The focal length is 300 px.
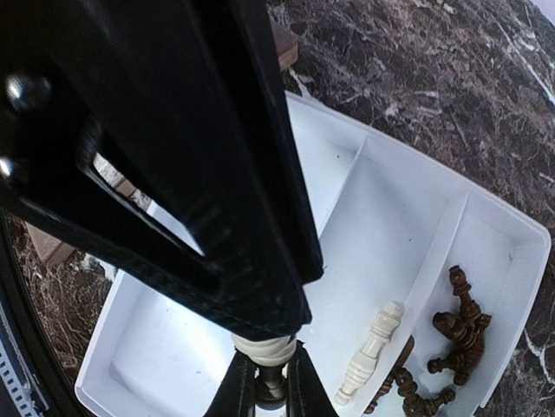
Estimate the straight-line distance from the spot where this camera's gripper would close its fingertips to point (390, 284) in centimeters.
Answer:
13.1

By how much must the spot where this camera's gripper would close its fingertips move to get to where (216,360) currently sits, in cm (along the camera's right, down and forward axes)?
(-3.9, 6.0, 10.4)

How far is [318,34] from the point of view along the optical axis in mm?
235

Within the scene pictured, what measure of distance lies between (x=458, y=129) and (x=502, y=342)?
0.563ft

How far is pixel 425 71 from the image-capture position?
0.719ft

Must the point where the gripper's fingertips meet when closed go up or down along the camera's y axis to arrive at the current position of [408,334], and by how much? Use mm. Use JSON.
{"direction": "down", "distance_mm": 26}

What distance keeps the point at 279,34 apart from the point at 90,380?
0.310 metres

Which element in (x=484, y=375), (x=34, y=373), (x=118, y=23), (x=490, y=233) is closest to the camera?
(x=118, y=23)

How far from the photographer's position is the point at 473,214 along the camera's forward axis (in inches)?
7.44

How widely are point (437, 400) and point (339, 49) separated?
0.977 feet

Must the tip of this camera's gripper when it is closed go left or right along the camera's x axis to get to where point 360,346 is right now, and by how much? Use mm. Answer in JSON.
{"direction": "right", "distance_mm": 64}

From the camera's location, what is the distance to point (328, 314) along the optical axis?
19.5 cm

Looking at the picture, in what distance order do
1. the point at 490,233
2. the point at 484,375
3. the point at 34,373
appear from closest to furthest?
the point at 484,375 → the point at 490,233 → the point at 34,373

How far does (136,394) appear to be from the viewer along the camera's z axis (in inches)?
7.80

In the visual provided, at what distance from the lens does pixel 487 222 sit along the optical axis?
0.615ft

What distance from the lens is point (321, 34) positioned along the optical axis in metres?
0.235

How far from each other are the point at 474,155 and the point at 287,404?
23.7 cm

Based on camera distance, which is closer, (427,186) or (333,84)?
(427,186)

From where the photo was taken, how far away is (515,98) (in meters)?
0.206

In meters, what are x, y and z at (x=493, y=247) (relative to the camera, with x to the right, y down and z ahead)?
(0.177, 0.030, 0.187)

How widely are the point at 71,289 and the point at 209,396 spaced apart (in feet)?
0.504

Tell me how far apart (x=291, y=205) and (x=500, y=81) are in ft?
0.966

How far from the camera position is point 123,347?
0.206m

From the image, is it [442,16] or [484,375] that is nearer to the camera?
[484,375]

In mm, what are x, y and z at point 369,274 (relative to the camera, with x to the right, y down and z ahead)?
(70, 45, 196)

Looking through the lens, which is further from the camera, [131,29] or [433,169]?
[433,169]

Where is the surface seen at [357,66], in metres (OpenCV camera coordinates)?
(0.075, -0.121, 0.226)
